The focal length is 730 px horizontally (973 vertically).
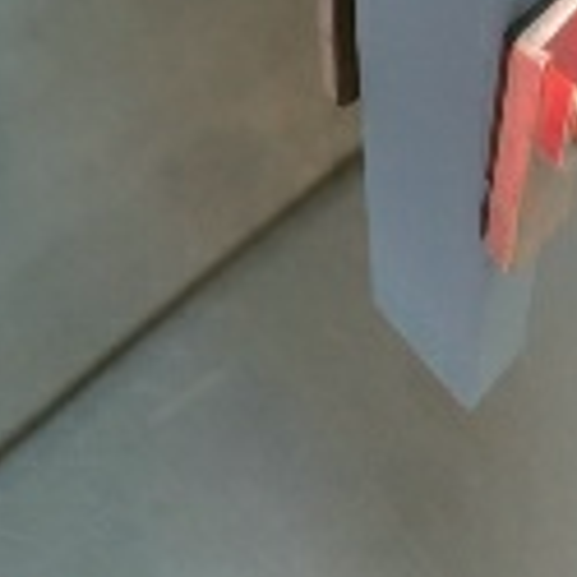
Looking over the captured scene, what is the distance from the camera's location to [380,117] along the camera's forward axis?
152mm

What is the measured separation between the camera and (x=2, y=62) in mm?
256

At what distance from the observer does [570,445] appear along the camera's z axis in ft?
0.791

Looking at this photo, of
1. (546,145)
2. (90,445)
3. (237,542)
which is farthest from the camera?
(90,445)

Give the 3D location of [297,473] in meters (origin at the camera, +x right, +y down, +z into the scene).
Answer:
(0.004, 0.048, 0.251)

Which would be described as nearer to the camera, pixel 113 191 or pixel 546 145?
pixel 546 145

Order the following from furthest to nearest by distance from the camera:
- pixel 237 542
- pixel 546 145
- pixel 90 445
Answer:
pixel 90 445, pixel 237 542, pixel 546 145

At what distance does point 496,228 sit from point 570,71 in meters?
0.037

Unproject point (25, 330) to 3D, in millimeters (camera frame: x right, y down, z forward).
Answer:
(-89, 11, 264)

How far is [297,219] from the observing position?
0.301 meters

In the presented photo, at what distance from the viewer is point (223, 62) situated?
0.925 ft

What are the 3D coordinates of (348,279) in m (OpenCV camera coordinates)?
(0.024, -0.003, 0.284)

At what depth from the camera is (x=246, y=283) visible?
0.949 feet

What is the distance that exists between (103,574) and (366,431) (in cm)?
9.3

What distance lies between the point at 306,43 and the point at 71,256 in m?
0.109

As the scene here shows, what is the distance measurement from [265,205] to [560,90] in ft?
0.645

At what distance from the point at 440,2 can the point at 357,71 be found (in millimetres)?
35

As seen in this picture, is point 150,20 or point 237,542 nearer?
point 237,542

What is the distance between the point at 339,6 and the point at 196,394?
0.497ft

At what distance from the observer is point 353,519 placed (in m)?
0.241

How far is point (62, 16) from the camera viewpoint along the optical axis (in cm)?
26.1

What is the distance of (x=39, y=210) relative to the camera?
0.862 feet

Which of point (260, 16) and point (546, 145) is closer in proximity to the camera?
point (546, 145)
